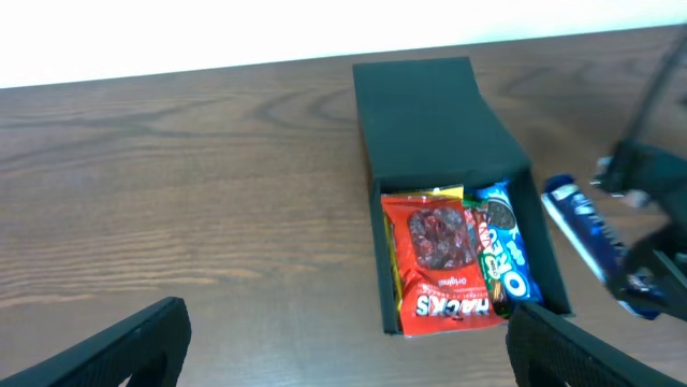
From the fingertips, the distance to the Oreo packet @ (507, 253) comes to 39.0 cm.
Compared with the jaws, the box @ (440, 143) is off to the right.
The forward offset of the box from the gripper's fingertips along the gripper's axis is 37.7 cm.
